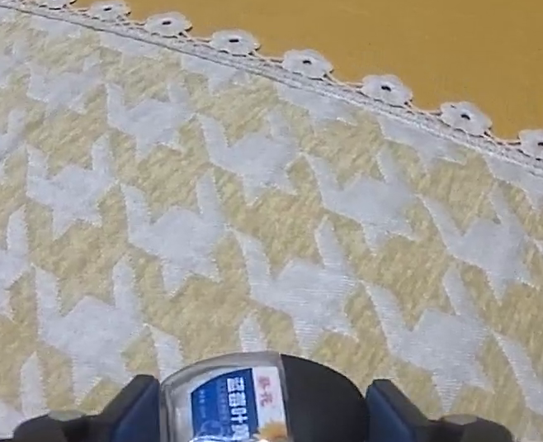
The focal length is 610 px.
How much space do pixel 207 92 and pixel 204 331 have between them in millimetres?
109

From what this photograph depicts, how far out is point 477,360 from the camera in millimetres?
176

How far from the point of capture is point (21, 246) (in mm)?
197

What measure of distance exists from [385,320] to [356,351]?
0.047 feet

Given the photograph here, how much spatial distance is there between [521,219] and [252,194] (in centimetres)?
9.8

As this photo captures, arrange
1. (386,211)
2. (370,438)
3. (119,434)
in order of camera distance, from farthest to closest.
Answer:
(386,211) > (370,438) > (119,434)

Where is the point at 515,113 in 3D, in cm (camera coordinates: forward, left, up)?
(24.7, -10.4, 4.7)

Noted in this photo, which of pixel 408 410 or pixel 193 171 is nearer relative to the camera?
pixel 408 410

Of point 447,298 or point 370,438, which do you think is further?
point 447,298

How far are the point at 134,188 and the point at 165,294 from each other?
4.6 centimetres

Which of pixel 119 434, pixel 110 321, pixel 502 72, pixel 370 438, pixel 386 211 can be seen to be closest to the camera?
pixel 119 434

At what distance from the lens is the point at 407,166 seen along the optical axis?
0.737ft

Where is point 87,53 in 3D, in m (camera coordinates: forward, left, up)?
(0.263, 0.083, 0.076)

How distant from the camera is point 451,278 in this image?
0.19 metres

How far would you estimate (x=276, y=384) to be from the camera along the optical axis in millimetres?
136

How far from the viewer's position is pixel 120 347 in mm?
175

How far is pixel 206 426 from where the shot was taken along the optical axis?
0.428ft

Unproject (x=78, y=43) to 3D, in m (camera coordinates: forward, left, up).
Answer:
(0.269, 0.089, 0.083)

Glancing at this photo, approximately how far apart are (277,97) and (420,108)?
0.06 m

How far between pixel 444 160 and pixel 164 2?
15.9 cm

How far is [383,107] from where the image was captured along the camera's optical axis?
243 millimetres

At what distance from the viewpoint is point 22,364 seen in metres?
0.17
